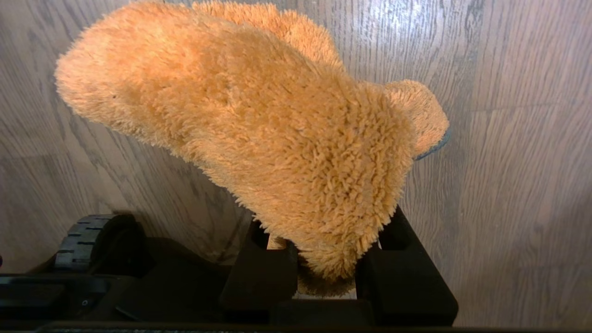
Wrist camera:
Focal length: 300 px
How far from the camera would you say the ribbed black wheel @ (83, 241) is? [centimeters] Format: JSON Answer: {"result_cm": 43.3}
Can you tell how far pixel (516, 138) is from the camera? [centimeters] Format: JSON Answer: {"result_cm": 45.5}
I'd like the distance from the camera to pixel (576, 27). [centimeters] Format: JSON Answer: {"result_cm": 39.1}
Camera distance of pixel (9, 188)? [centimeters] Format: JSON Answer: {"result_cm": 52.0}
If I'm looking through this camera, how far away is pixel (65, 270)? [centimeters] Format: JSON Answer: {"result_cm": 41.3}
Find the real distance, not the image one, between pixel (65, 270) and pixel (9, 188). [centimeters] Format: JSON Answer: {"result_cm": 23.8}
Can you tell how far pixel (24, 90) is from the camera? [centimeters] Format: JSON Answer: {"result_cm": 44.6}
